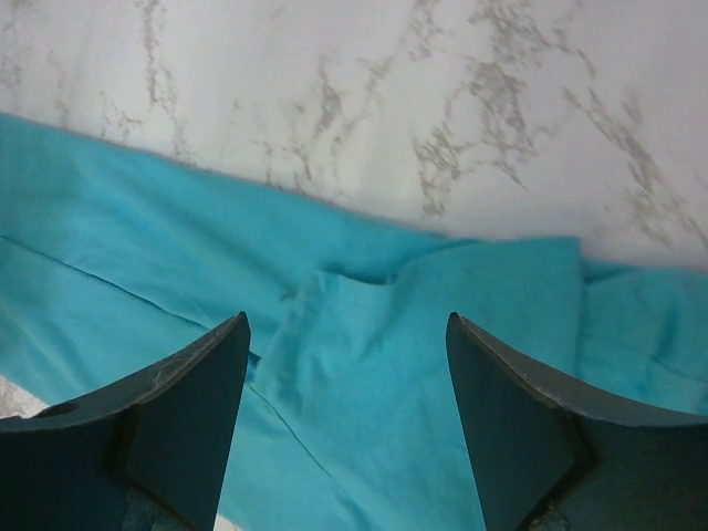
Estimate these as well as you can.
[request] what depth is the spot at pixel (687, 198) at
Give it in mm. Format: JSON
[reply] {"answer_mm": 204}
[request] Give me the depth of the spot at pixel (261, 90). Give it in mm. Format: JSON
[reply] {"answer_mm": 290}
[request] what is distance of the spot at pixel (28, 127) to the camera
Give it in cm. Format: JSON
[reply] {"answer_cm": 36.8}
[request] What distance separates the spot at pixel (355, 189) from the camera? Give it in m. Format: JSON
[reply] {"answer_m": 0.262}
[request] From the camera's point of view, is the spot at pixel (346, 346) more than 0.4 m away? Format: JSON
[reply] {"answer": false}
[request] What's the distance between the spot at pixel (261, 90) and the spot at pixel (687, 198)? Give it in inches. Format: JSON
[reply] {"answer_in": 9.9}
